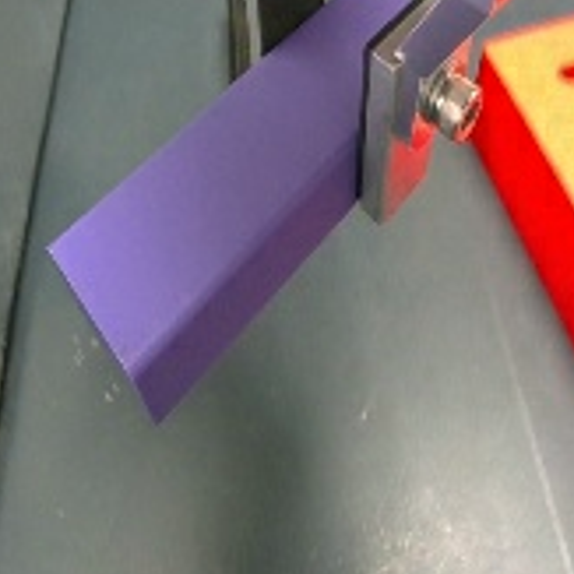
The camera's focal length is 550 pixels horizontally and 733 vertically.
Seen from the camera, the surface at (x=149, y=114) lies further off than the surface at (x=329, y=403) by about 8.9 cm.
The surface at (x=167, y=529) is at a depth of 24.6 cm.
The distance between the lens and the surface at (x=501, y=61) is 29.2 cm.
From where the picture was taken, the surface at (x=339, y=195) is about 13.0 cm away.
